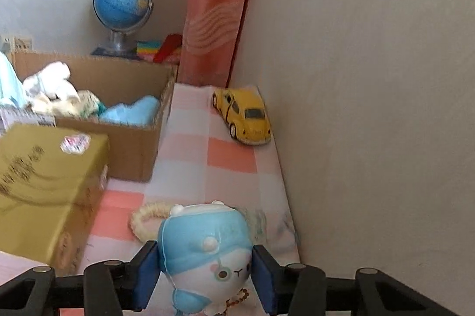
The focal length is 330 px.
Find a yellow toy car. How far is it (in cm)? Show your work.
Pixel: (243, 116)
Opposite edges: (227, 124), (263, 103)
Size in the image = √((263 - 227)² + (124 - 103)²) = 42 px
Actual size ≈ 5.3 cm
Depth = focal length × actual size / size in the image = 330 × 5.3 / 42 = 41.6 cm
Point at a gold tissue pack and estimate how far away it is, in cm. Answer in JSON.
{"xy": [33, 181], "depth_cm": 20.3}
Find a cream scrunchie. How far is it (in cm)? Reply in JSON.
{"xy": [147, 220], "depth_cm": 26.6}
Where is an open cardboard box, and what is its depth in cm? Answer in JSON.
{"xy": [130, 155], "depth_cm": 28.6}
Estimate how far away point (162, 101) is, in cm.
30.5
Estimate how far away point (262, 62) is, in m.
0.538
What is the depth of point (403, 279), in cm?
14.2
